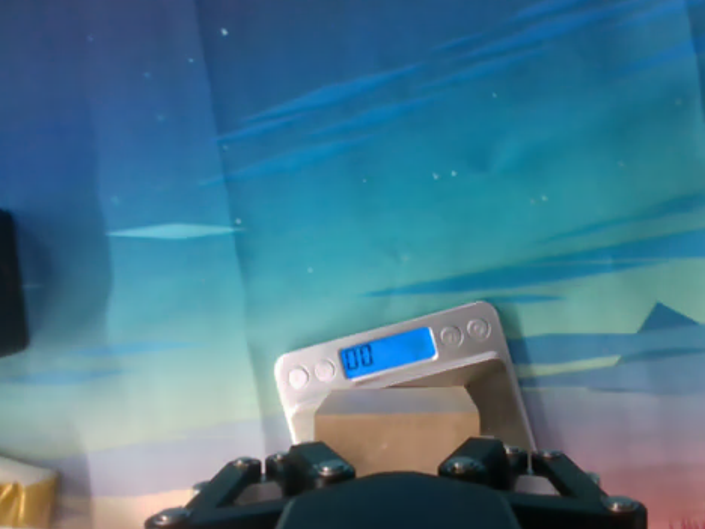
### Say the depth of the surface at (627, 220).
Approximately 11.7 inches.

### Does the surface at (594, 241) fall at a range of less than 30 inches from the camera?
Yes.

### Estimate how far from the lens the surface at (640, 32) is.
Approximately 11.5 inches.

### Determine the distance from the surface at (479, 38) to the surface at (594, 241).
Approximately 4.2 inches.

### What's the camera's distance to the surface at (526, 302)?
Approximately 12.0 inches.

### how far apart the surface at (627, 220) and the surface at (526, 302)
Approximately 2.3 inches.

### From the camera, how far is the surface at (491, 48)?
Approximately 12.0 inches.

